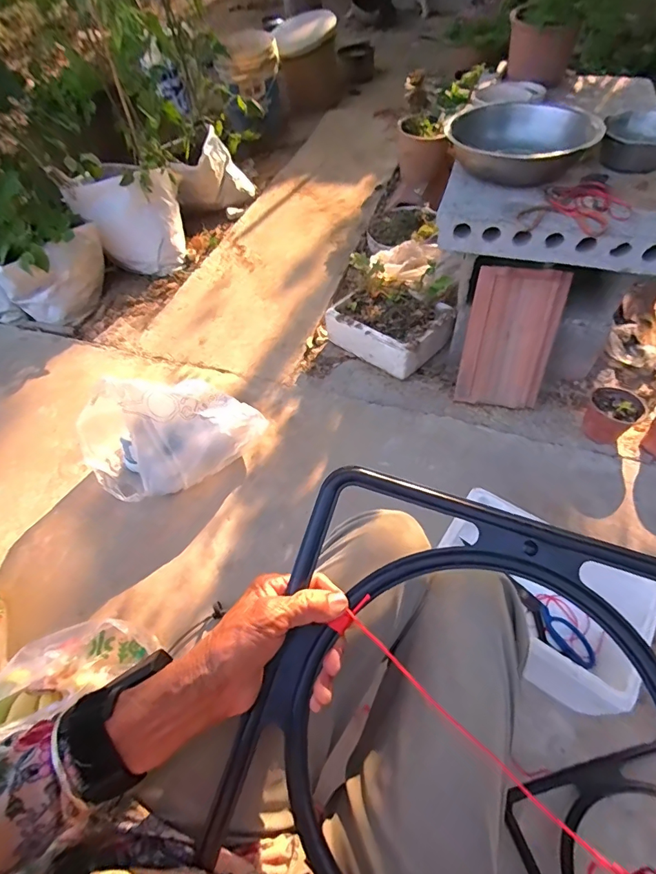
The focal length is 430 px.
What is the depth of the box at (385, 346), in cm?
126.3
